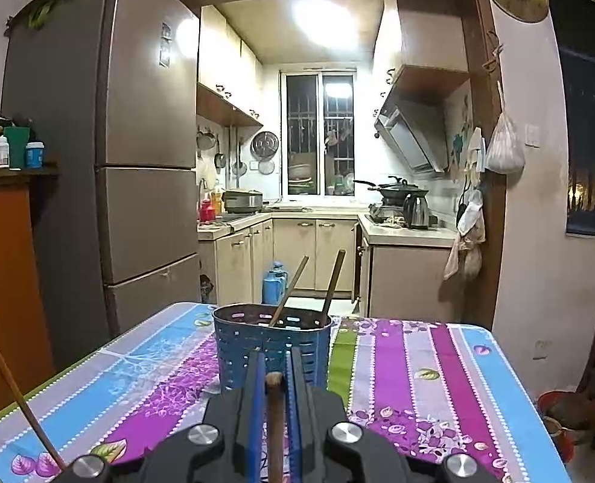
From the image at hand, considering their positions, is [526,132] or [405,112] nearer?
[526,132]

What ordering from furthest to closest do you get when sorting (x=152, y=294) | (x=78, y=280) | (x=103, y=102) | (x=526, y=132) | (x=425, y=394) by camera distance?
1. (x=526, y=132)
2. (x=152, y=294)
3. (x=78, y=280)
4. (x=103, y=102)
5. (x=425, y=394)

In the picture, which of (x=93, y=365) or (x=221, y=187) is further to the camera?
(x=221, y=187)

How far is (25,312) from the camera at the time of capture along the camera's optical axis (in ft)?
2.89

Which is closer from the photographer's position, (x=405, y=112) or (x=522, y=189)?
(x=522, y=189)

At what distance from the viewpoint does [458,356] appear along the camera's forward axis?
2.060 feet

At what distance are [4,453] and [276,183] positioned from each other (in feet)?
11.54

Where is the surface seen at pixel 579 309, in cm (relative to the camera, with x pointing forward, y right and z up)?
(143.8, 142.5, -30.0)

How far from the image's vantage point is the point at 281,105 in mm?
3640

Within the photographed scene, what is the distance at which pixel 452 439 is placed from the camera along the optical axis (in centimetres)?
39.4

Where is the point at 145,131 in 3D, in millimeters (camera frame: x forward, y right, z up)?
(1104, -488, 370)

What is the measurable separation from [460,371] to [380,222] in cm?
183.8

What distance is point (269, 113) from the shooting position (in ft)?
11.93

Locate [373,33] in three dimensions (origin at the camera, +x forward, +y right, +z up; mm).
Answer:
(2691, 649, 1738)

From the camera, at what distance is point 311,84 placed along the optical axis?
143.02 inches

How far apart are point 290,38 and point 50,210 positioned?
261.3cm

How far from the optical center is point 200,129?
295.2cm

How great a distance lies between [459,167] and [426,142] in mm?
357

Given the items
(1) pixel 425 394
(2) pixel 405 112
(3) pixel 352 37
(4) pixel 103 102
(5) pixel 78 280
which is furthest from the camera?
(3) pixel 352 37

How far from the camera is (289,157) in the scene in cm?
377.1

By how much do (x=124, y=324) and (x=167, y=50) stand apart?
974mm

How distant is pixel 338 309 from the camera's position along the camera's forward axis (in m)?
3.10

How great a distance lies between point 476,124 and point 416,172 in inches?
52.21
